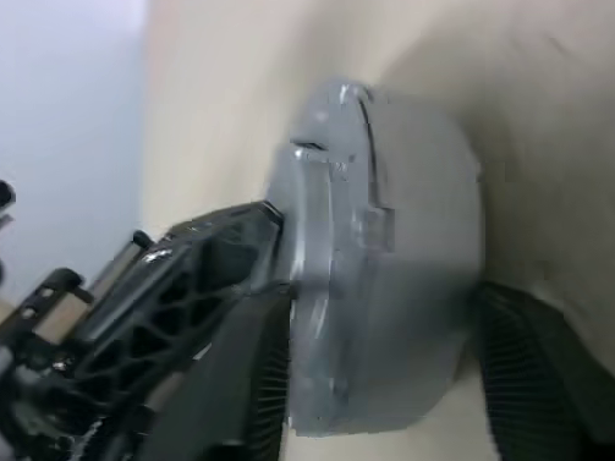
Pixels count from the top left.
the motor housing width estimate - 42 millimetres
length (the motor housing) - 75 millimetres
